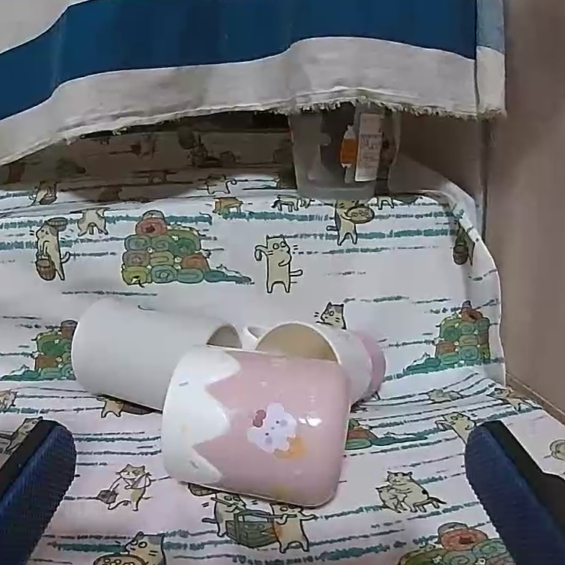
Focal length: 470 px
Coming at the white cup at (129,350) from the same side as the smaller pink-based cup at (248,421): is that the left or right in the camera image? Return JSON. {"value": "right"}
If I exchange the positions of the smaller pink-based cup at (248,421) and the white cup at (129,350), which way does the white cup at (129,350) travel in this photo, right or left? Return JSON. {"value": "right"}
